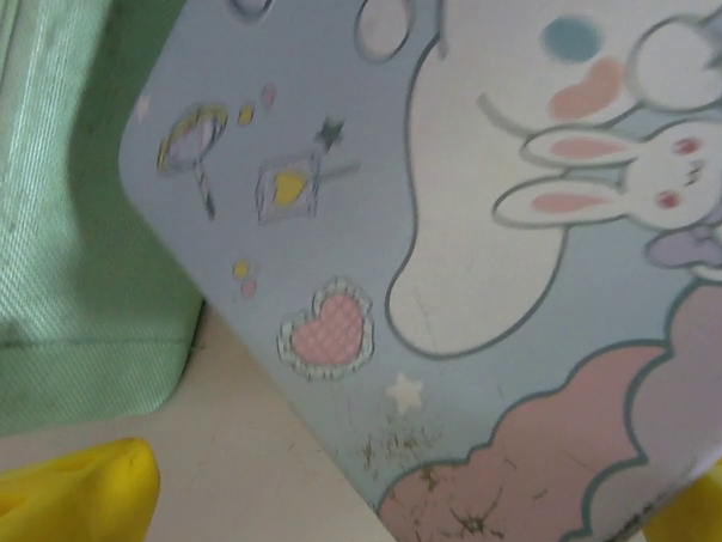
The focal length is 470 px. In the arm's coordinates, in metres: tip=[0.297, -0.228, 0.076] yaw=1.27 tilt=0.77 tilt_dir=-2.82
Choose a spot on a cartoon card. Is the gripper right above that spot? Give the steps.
Cartoon card: pixel (471, 218)
Spot straight below the gripper: (391, 459)
Gap right in the picture ≈ 0.025 m
Gap up in the picture ≈ 0.041 m
Picture right, in the arm's axes = (cos(yaw), sin(yaw)) = (cos(1.27), sin(1.27)) = (0.296, 0.955)
Picture up, in the arm's axes = (-sin(yaw), cos(yaw)) = (-0.955, 0.296)
Move = gap right × picture right + gap up × picture up = 0.025 × (0.296, 0.955) + 0.041 × (-0.955, 0.296) = (-0.032, 0.036) m
New position = tip + move = (0.297, -0.228) + (-0.032, 0.036) = (0.265, -0.192) m
Distance to move = √((-0.032)² + 0.036²) = 0.048 m
Lined up (within 0.02 m)? 0.048 ≥ 0.02, so no
